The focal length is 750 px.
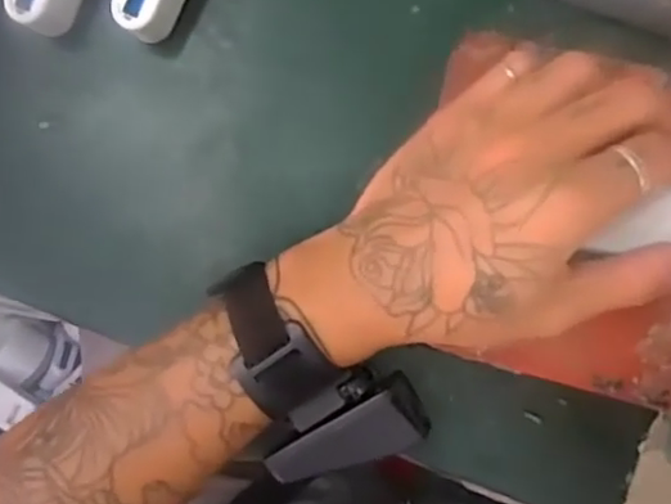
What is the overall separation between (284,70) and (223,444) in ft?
0.613

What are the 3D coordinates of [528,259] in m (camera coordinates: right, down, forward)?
(0.069, 0.002, 0.285)

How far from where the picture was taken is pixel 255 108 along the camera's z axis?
382 mm

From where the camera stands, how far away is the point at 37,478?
1.007ft

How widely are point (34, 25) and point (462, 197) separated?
22.1 cm

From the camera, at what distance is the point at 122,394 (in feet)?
1.029

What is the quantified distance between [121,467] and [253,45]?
0.698 feet

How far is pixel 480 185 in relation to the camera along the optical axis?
0.942ft

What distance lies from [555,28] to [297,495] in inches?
13.46

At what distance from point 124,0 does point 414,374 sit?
22.9 centimetres

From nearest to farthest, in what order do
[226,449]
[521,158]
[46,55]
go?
[521,158] < [226,449] < [46,55]

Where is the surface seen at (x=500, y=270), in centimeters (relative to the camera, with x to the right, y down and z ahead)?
(6.0, 0.6, 28.7)

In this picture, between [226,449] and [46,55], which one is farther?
[46,55]

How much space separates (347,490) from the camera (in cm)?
53.9

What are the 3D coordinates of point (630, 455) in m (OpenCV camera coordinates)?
(0.137, 0.095, 0.384)

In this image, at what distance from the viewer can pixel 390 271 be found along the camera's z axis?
30.2cm

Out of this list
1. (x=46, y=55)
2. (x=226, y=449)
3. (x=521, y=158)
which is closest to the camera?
(x=521, y=158)

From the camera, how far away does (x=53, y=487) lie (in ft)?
1.010

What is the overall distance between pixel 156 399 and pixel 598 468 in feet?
0.707

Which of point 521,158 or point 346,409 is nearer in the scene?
point 521,158

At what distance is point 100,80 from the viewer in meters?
0.377

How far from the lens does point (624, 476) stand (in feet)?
1.260
